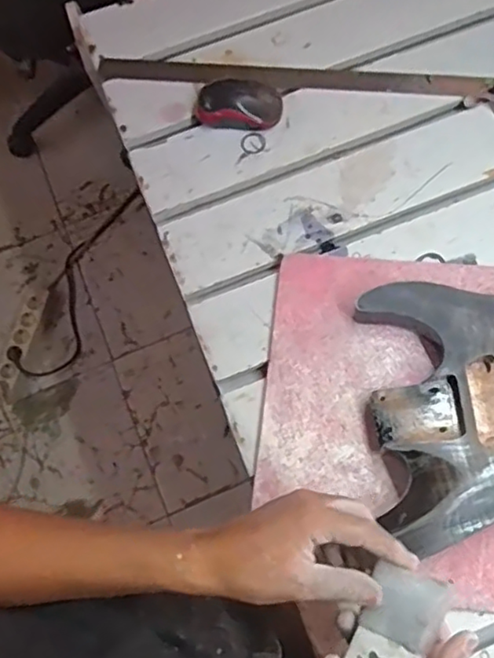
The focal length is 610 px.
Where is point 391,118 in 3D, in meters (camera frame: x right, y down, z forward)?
(0.170, -0.237, 0.700)

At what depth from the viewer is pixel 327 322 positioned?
627 mm

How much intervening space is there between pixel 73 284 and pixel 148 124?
933 mm

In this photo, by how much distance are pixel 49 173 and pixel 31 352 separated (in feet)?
1.670

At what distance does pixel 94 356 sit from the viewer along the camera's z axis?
1.551 metres

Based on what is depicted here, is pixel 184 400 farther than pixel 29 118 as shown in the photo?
No

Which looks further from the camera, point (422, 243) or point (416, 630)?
point (422, 243)

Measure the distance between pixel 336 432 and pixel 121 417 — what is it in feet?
3.204

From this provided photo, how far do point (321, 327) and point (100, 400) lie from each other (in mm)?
983

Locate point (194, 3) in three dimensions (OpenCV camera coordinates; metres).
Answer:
(-0.056, -0.393, 0.793)

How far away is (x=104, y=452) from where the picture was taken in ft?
4.794

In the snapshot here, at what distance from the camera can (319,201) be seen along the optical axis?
0.684 meters

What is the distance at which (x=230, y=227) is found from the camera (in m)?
0.692

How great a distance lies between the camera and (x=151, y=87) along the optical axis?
0.767m

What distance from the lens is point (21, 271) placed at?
5.417 feet

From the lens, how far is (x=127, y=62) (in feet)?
2.569

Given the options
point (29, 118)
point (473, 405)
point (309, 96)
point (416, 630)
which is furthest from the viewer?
point (29, 118)

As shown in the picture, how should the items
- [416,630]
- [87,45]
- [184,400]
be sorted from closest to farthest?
[416,630]
[87,45]
[184,400]

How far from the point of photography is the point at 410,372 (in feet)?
1.956

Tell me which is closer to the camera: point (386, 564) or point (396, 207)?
point (386, 564)

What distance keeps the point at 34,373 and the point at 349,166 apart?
3.514 ft

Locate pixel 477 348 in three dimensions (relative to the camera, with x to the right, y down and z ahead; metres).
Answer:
(0.216, 0.019, 0.543)

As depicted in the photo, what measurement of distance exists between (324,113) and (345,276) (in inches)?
7.94
